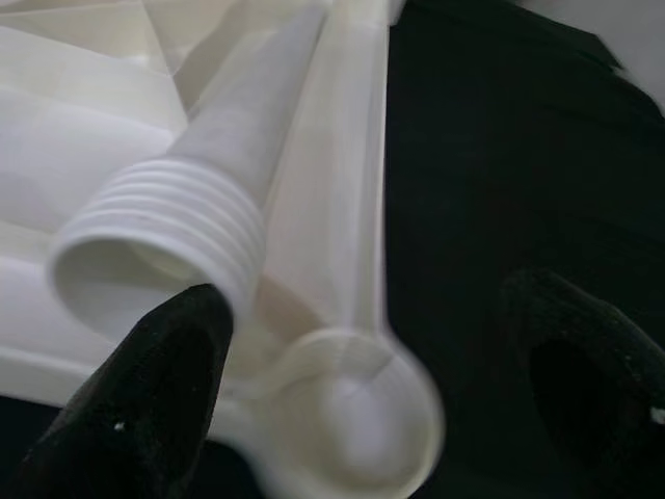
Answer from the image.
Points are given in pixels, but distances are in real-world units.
The estimated distance from the spot at pixel (181, 418) to the spot at pixel (259, 240) is 0.043 metres.
The spot at pixel (178, 216) appears at a camera distance of 0.086 metres.
In this image, the depth of the spot at pixel (606, 356) is roughly 0.065 metres.
Seen from the camera, the spot at pixel (259, 240) lies at a depth of 0.101 metres.
The distance from the camera to the spot at pixel (181, 418) is 0.070 metres.
